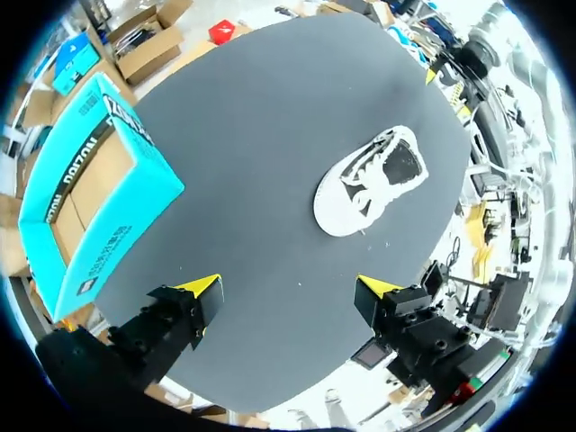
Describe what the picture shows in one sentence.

Two black grippers with yellow tips reach over a dark grey table holding a white and black shoe and an open turquoise box, with clutter all around.

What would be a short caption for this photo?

Robot workspace seen from above

Is the spot at column 406, row 242 nearer the camera than the spot at column 379, row 331, or is it the reverse?

spot at column 379, row 331

How distant is the spot at column 262, row 311 from the shoe located at column 369, row 180, in meters? Roughly is fine. Leave out the unit.

0.26

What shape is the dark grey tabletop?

The tabletop looks rounded, like an oval.

Tell me the distance from the camera to the shoe located at column 369, row 180. In meters, please. Roughly is fine. Leave out the unit.

0.24

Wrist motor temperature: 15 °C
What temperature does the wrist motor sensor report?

The wrist motor sensor reports 15 °C.

Please tell me the depth of the spot at column 332, row 362 as seen from the camera. In meters, please. Roughly is fine. Leave out the unit.

0.31

